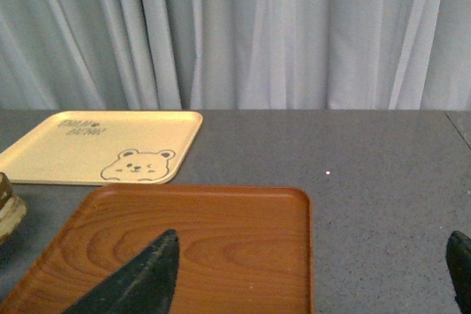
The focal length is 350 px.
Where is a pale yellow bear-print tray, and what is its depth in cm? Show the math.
Position in the image: (75, 147)
Opposite edges: (8, 148), (188, 148)
Apparent size = 188 - 8 = 180 px
Real size ≈ 31.1 cm
Distance = focal length × real size / apparent size = 350 × 31.1 / 180 = 60.5 cm
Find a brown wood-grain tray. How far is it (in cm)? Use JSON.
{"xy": [243, 294], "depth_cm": 36.0}
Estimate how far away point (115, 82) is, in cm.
71.7
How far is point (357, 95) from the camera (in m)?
0.678
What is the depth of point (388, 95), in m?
0.680
